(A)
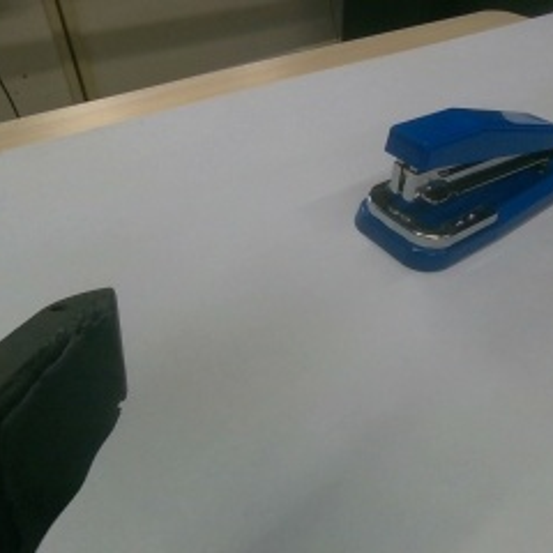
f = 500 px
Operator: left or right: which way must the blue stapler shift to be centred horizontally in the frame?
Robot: left
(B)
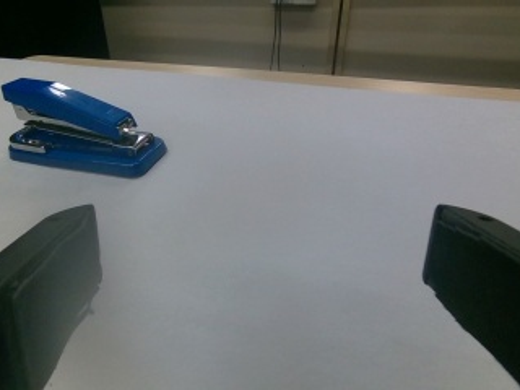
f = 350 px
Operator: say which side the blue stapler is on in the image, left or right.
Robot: left
